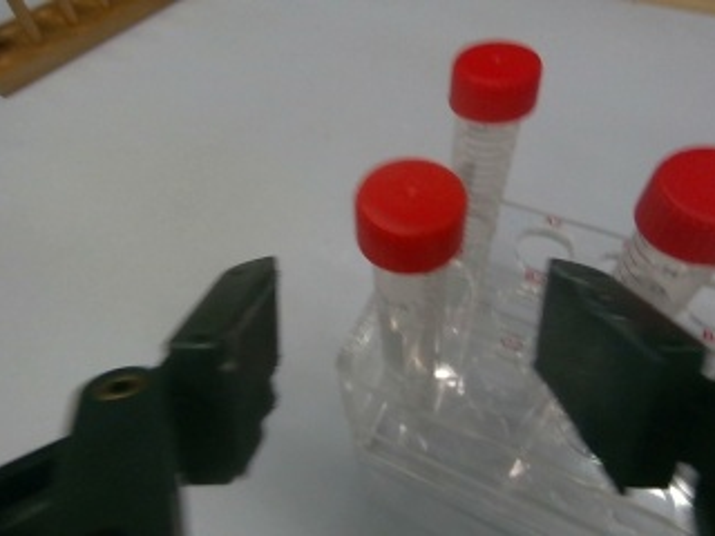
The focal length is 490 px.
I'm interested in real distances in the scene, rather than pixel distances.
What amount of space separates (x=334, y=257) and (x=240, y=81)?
0.565ft

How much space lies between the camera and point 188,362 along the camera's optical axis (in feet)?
0.22

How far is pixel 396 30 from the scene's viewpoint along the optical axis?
0.37 metres

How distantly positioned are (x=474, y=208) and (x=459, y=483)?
0.10 metres

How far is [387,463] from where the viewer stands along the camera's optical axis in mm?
179

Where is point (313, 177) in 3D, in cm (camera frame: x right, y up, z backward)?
(-2.5, 5.1, -27.6)

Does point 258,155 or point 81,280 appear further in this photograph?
point 258,155

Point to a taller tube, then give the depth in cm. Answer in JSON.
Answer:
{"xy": [492, 123], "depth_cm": 11.5}

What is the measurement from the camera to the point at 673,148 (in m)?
0.27

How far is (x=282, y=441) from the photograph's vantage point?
0.19 metres

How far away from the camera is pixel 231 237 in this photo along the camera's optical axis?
25.3 centimetres

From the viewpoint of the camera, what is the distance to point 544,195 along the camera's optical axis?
0.26 m

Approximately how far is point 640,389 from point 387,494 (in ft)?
0.42

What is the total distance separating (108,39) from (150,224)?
0.21 metres

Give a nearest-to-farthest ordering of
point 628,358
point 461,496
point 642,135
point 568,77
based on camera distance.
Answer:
1. point 628,358
2. point 461,496
3. point 642,135
4. point 568,77

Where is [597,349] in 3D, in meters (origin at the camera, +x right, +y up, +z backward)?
(0.039, -0.013, -0.078)

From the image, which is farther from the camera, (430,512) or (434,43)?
(434,43)

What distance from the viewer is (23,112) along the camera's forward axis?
1.081 ft
